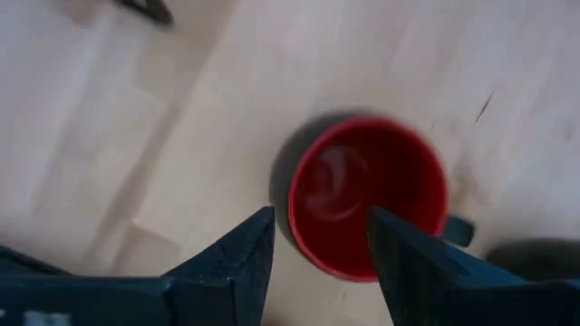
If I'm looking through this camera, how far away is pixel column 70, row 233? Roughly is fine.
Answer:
It's 9in away.
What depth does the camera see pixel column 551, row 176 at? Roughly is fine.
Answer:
Close to 11in.
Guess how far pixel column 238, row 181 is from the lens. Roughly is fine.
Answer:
Close to 10in.
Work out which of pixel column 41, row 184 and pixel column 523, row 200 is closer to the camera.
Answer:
Pixel column 41, row 184 is the nearer one.
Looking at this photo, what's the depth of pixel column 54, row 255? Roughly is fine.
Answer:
Pixel column 54, row 255 sits about 9in away.
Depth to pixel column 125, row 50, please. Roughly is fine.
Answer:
Depth: 9in.
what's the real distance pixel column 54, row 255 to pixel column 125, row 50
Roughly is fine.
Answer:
They're about 7in apart.
